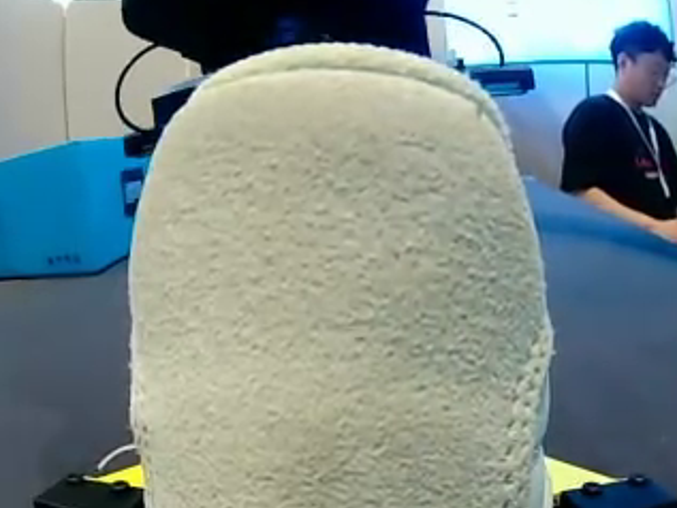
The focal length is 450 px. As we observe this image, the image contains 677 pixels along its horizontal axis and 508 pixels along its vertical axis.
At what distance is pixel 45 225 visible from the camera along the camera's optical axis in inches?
16.44

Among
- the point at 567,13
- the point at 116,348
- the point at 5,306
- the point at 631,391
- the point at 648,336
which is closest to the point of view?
the point at 631,391

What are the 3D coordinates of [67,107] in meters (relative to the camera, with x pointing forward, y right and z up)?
(2.153, -1.549, 0.855)

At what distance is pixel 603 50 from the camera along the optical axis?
1.422 metres

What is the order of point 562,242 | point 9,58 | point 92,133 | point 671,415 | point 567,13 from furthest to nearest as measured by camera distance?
point 92,133, point 9,58, point 567,13, point 562,242, point 671,415

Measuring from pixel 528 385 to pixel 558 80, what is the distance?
224.0 cm

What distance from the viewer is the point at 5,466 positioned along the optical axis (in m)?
0.143

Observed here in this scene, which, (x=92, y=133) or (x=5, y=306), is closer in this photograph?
(x=5, y=306)

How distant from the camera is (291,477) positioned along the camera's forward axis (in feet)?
0.148

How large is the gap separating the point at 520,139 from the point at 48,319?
2.156m

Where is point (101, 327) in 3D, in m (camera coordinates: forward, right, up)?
(0.294, -0.173, -0.051)

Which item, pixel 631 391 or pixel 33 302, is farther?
pixel 33 302

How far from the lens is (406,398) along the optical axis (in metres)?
0.046

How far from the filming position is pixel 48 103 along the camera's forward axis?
79.30 inches

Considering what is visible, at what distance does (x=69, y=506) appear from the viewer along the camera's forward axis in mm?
60

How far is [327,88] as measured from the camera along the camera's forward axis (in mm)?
51

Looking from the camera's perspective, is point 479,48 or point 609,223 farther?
point 479,48

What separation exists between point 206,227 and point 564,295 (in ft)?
1.012

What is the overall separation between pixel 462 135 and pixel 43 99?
8.728 ft

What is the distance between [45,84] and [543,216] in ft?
8.259

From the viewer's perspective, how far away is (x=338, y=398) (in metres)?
0.046

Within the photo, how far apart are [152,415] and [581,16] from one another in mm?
1972

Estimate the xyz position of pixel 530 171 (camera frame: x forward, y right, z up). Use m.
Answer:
(2.052, 0.935, 0.414)
